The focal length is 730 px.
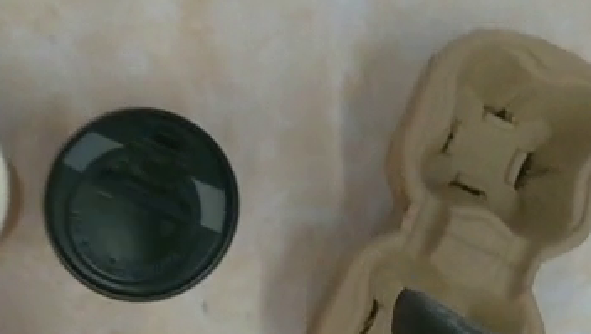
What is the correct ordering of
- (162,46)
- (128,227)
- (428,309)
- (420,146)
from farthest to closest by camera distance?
1. (162,46)
2. (420,146)
3. (128,227)
4. (428,309)

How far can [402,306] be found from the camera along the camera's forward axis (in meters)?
0.146

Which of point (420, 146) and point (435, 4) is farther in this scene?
point (435, 4)

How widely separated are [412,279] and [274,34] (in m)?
0.164

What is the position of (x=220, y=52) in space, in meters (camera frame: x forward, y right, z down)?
(0.431, -0.045, -0.067)

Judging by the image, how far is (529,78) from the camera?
38.4 centimetres

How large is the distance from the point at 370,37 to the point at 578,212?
0.155 meters

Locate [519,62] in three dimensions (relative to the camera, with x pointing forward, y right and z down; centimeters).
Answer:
(37.9, 11.0, -5.1)

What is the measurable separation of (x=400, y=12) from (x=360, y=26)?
0.085 feet

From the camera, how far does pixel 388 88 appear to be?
444 millimetres

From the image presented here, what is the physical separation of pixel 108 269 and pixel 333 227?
157 mm

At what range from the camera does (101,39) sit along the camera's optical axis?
16.61 inches

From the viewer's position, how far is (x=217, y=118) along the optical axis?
1.404 feet

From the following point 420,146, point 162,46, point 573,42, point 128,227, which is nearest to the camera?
point 128,227

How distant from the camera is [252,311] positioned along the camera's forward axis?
0.422 meters

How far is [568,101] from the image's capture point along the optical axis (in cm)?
39.1

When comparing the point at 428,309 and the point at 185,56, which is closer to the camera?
the point at 428,309

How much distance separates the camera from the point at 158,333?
1.357 ft

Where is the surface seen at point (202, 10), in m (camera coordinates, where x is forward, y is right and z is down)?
(0.432, -0.056, -0.092)

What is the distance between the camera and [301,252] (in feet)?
1.407

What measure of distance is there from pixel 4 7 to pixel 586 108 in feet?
1.067

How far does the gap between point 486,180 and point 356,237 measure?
7.9 centimetres

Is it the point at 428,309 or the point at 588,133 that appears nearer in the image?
the point at 428,309
